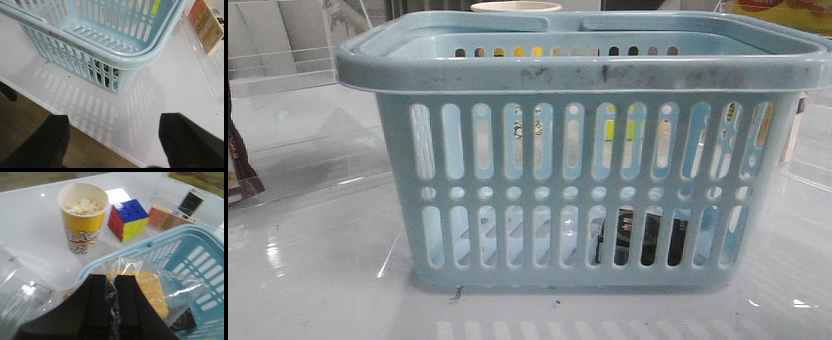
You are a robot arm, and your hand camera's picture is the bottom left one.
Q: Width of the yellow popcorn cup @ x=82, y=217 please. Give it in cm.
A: It measures about 10.3cm.
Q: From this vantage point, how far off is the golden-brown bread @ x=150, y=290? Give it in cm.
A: 14.2cm from the camera.
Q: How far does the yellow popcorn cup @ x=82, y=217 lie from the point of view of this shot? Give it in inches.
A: I'd estimate 14.5in.
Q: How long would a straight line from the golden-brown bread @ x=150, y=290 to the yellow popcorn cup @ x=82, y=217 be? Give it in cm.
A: That's roughly 26.6cm.
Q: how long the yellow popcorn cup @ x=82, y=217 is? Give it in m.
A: 0.183m end to end.
